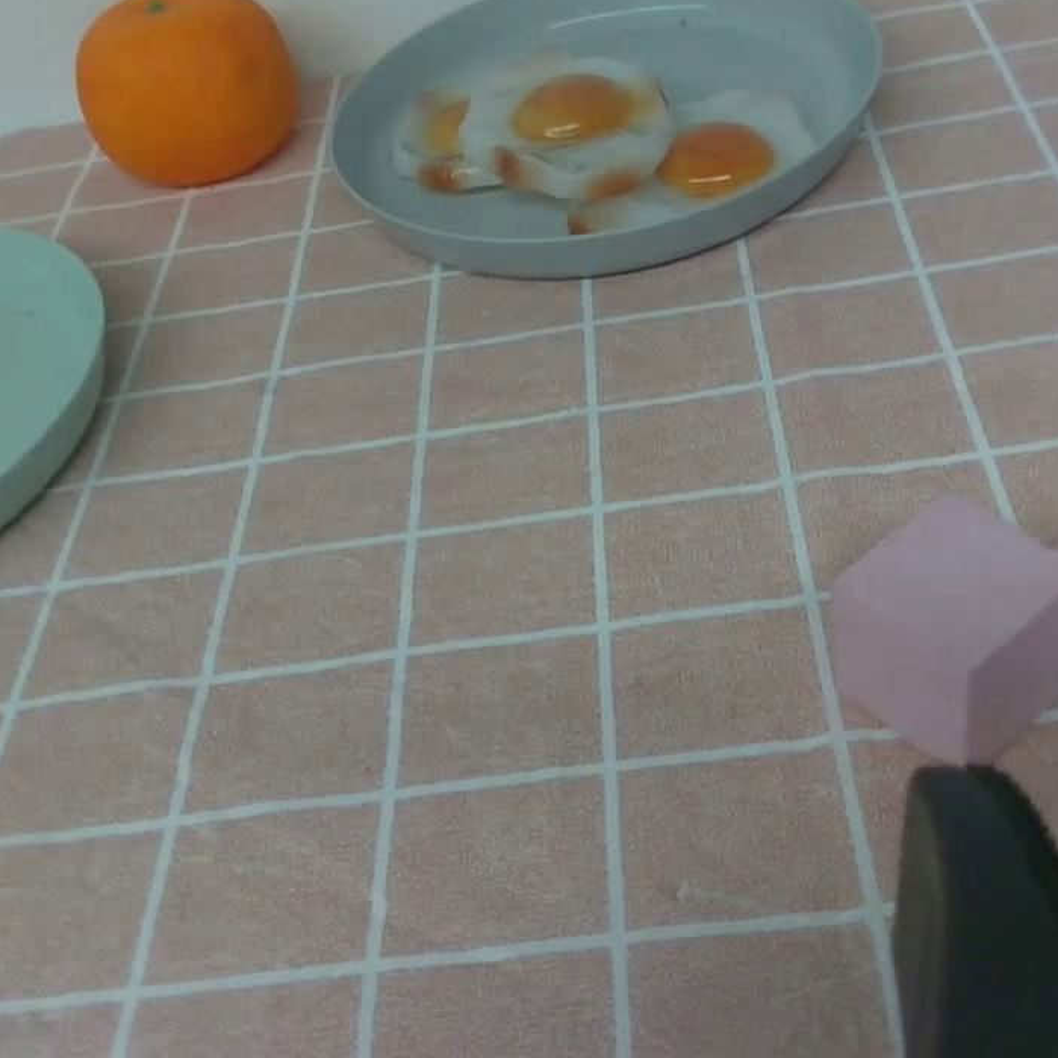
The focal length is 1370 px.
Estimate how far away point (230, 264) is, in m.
0.466
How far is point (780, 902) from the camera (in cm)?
25.9
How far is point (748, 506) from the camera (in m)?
0.337
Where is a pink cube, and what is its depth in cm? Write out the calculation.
Pixel: (958, 606)
Endpoints: (900, 732), (1009, 525)
Size in pixels = √((1009 − 900)² + (732 − 525)²) = 234 px
Real size ≈ 4.6 cm
Distance from the camera = focal length × real size / size in pixels = 1370 × 4.6 / 234 = 26.9 cm
